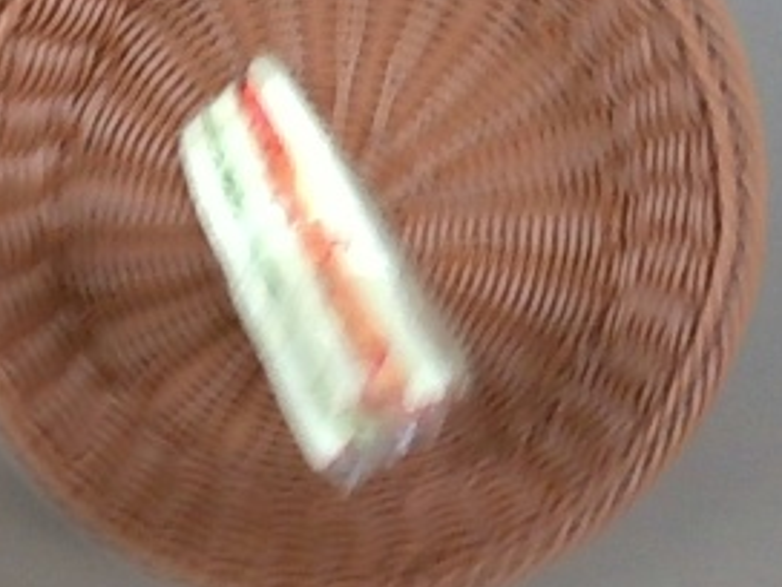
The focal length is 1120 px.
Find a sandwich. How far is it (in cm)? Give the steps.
Location: (314, 283)
Edge pixels: (239, 312), (381, 225)
Size in the image = √((381 - 239)² + (312 - 225)²) = 167 px
Actual size ≈ 5.4 cm
Distance = focal length × actual size / size in the image = 1120 × 5.4 / 167 = 36.2 cm
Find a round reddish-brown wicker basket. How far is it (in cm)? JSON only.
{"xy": [570, 67], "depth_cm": 40.9}
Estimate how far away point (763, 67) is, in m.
0.414
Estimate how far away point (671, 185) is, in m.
0.393
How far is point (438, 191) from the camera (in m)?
0.423
